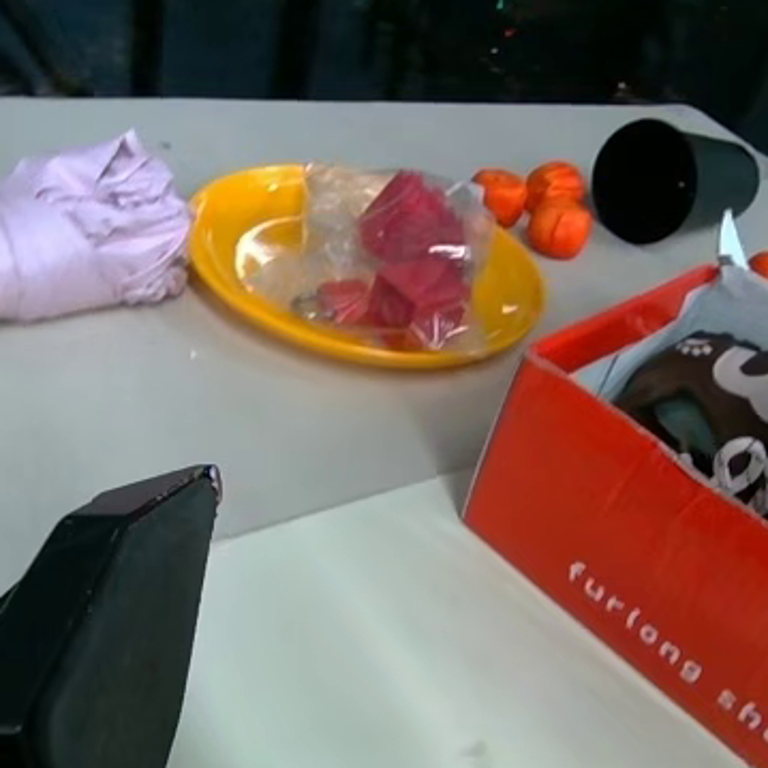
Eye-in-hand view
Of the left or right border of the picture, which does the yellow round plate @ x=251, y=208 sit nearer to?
left
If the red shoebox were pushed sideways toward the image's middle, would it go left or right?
left
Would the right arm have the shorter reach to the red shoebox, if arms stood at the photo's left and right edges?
yes
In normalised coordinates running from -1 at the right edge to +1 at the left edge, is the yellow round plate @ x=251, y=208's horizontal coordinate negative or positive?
positive
